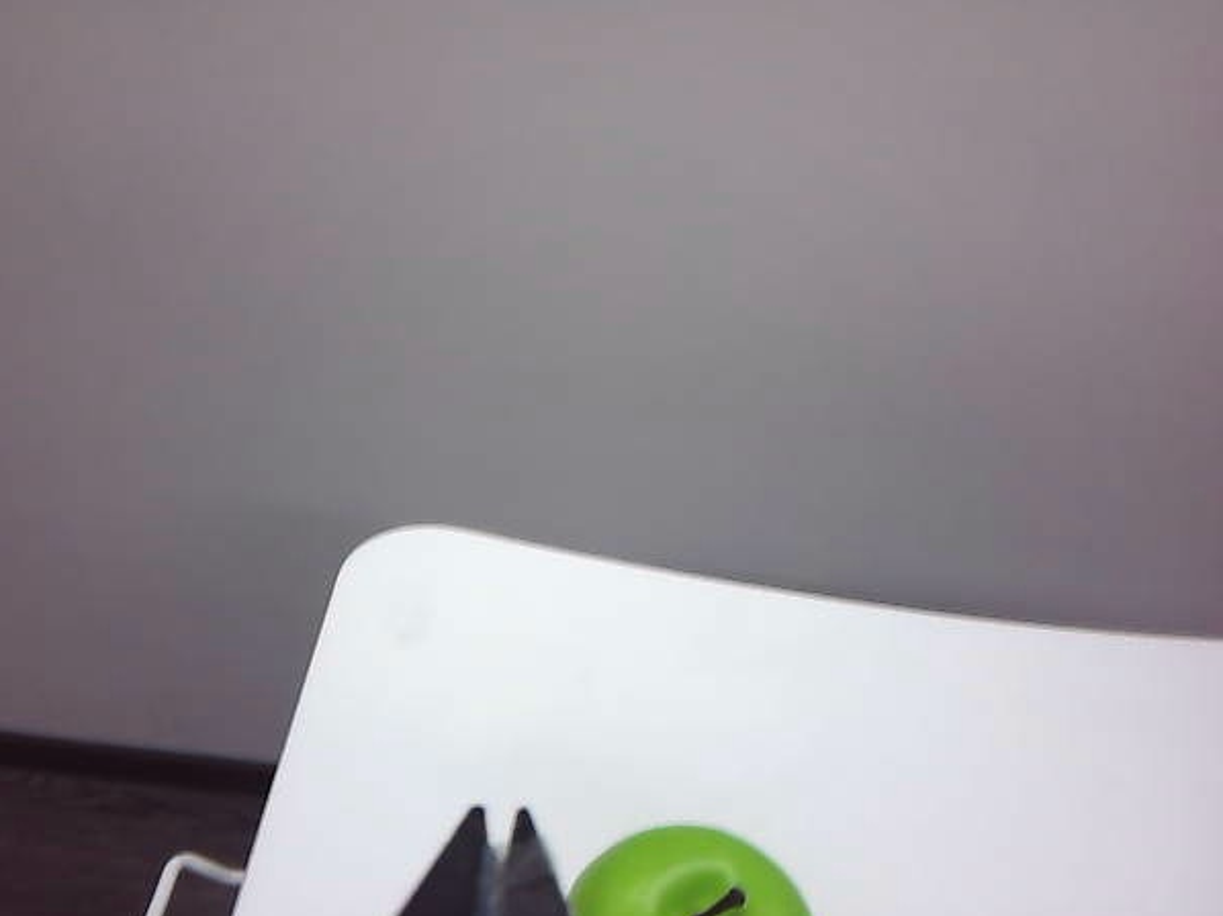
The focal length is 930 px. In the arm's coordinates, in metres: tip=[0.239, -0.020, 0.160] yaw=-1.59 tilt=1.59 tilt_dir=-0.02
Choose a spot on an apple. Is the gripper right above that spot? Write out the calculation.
Apple: at (698, 910)
Going straight down, the gripper lands: below the image
Offset right in the image ≈ 0.061 m
Offset up in the image ≈ 0.110 m
Image right, in the arm's axes = (cos(yaw), sin(yaw)) = (cos(-1.59), sin(-1.59)) = (-0.019, -1.000)
Image up, in the arm's axes = (-sin(yaw), cos(yaw)) = (1.000, -0.019)
Move = offset right × image right + offset up × image up = 0.061 × (-0.019, -1.000) + 0.110 × (1.000, -0.019) = (0.109, -0.063) m
New position = tip + move = (0.239, -0.020) + (0.109, -0.063) = (0.348, -0.083) m
Length of the move = √(0.109² + (-0.063)²) = 0.126 m
Lined up (within 0.02 m)? 0.126 ≥ 0.02, so no
